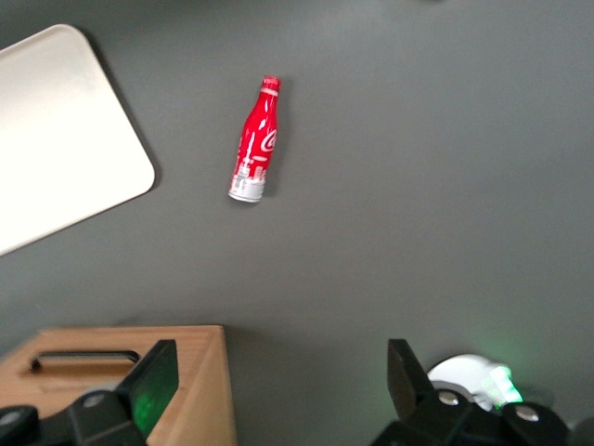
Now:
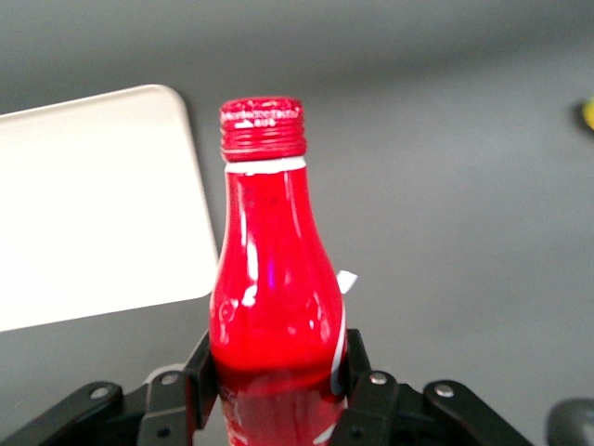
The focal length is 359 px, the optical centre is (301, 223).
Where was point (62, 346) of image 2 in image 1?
[49, 256]
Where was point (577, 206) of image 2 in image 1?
[411, 50]
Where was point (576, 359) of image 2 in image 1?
[439, 175]
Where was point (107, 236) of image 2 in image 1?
[54, 162]
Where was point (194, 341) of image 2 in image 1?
[146, 228]
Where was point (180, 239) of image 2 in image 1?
[111, 150]
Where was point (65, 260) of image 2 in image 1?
[29, 189]
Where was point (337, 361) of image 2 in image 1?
moved
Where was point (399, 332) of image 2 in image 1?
[298, 184]
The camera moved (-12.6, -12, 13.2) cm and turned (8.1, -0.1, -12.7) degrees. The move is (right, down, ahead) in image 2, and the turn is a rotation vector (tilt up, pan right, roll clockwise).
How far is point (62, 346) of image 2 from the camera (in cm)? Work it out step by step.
In image 1: (49, 256)
Lens distortion: small
Without the rotation = (49, 256) rotated by (-8.1, 0.1, 12.7) degrees = (40, 250)
Shift in y = 250 − 346 = -96 px
Pixels from centre = 250 − 223 = 27 px
Depth = (focal length × move down − pixels from centre × move ahead) / shift = (359 × (-12) − 27 × 13.2) / (-96) = (-4308 − 356.4) / (-96) = -4664.4 / (-96) = 48.6 cm
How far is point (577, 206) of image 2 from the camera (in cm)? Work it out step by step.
In image 1: (411, 50)
Lens distortion: small
Without the rotation = (411, 50) rotated by (-8.1, 0.1, 12.7) degrees = (434, 135)
Shift in x = 434 − 577 = -143 px
Pixels from centre = 434 − 301 = 133 px
Depth = (focal length × move right − pixels from centre × move ahead) / shift = (359 × (-12.6) − 133 × 13.2) / (-143) = (-4523.4 − 1755.6) / (-143) = -6279 / (-143) = 43.9 cm
